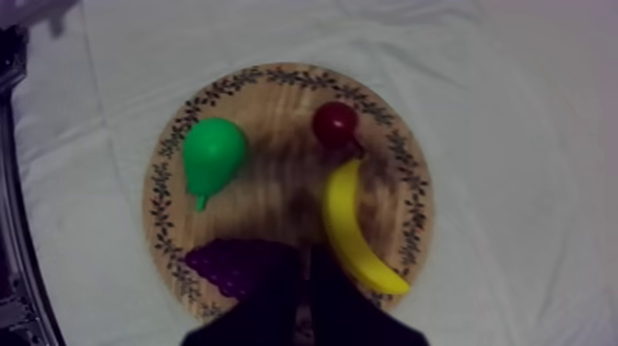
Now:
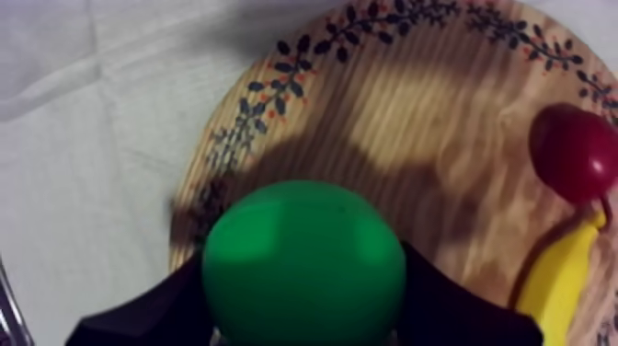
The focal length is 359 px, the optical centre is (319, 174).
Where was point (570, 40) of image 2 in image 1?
[326, 73]
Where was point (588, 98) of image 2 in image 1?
[342, 97]
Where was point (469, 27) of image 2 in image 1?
[268, 80]
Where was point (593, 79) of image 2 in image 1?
[344, 87]
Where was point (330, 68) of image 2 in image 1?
[208, 110]
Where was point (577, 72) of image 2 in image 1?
[333, 86]
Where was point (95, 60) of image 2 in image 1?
[101, 118]
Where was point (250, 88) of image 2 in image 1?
[176, 121]
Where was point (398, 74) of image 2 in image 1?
[237, 108]
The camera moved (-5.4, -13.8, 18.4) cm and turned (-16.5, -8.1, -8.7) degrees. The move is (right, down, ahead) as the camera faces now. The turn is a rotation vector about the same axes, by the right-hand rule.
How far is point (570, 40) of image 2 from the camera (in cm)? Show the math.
Match in image 1: (326, 73)
Lens distortion: too large to triangulate
Estimated depth ≈ 15.2 cm
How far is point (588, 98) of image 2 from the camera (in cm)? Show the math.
Match in image 1: (342, 97)
Lens distortion: too large to triangulate
Estimated depth ≈ 15.6 cm
